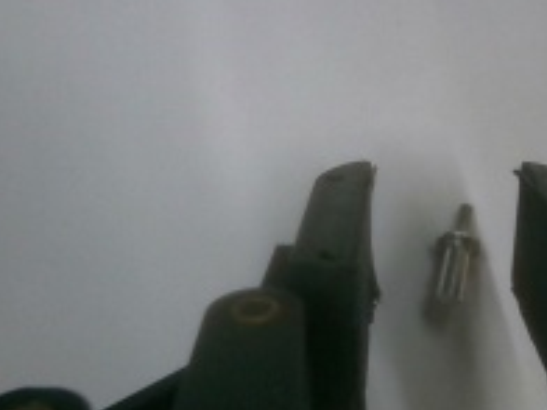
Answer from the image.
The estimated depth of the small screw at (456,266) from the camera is 0.116m.
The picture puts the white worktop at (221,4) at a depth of 0.133m.
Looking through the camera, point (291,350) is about 0.063m away.
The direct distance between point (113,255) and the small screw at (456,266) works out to 0.066m.
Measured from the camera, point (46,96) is 0.131m away.
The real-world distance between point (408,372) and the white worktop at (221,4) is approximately 0.086m.
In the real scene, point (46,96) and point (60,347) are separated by 0.049m, point to point.
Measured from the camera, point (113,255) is 0.124m away.
